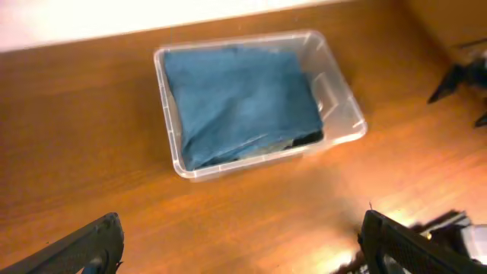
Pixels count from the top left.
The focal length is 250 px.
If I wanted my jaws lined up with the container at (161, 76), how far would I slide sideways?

left by 16.1 centimetres

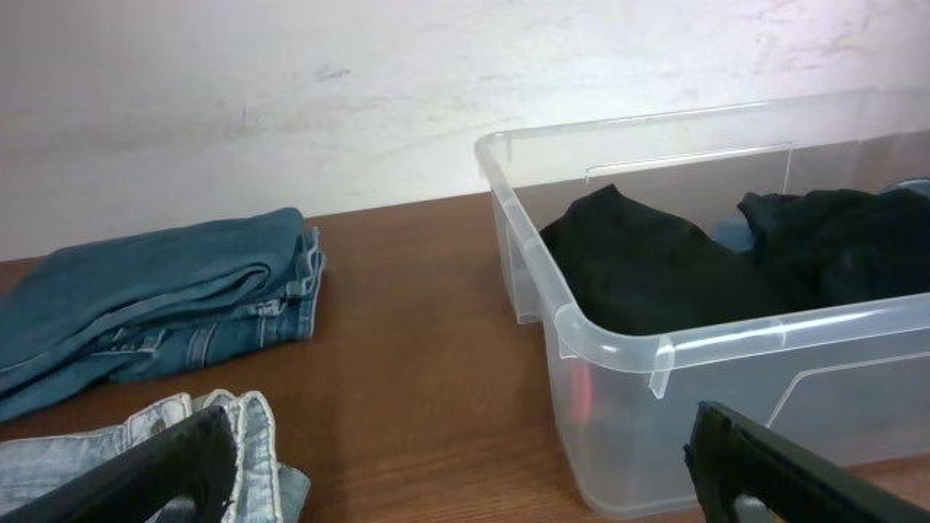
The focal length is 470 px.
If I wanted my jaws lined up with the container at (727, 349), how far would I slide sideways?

right by 9.4 centimetres

